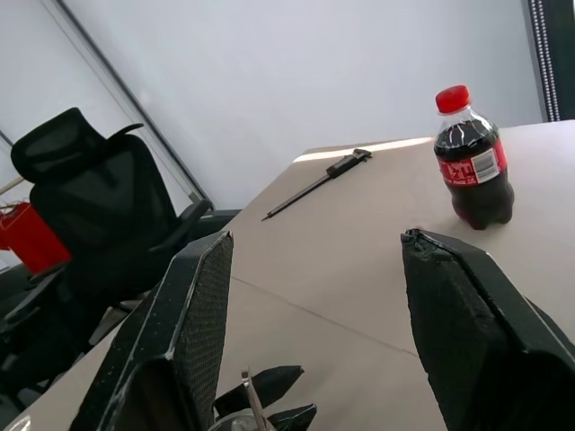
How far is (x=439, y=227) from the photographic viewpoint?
0.419 metres

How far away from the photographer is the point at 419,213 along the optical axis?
0.461m

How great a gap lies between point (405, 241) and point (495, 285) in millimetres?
32

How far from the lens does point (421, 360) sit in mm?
87

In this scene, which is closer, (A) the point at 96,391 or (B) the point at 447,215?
(A) the point at 96,391

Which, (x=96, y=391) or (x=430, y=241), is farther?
(x=430, y=241)

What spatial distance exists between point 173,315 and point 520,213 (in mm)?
418

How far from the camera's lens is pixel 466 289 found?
0.216 feet

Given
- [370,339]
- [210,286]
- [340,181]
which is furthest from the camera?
[340,181]

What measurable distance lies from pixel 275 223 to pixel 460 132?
380mm

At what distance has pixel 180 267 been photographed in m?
0.073

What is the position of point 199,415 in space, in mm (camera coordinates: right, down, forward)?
(-16, 37, 65)

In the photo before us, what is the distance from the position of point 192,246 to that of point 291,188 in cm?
67.2

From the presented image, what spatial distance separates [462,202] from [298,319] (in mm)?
220

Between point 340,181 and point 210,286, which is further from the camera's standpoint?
point 340,181

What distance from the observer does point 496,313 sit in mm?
61

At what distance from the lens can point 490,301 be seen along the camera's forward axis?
0.063 meters

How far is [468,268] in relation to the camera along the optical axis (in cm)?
7.0

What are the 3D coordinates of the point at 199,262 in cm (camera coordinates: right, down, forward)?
(-1.7, 1.0, 7.3)

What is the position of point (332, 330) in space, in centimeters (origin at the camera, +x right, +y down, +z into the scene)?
(5.1, 12.0, 36.6)

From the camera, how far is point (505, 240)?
1.175 feet

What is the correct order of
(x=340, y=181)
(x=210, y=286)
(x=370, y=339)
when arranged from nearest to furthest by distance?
(x=210, y=286), (x=370, y=339), (x=340, y=181)

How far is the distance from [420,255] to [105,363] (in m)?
0.070
